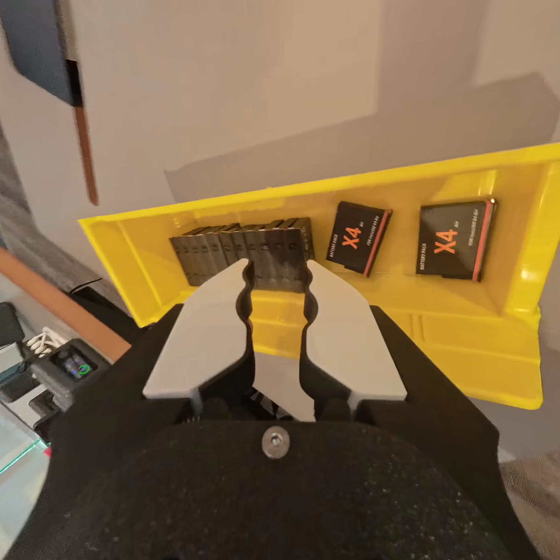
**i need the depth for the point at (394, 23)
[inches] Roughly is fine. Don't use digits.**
five inches

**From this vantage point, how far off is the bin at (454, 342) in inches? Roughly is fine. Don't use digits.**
five inches

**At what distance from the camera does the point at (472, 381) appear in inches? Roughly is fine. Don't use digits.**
four inches

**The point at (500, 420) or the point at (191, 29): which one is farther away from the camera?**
the point at (500, 420)

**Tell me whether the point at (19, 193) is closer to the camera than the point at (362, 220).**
nope

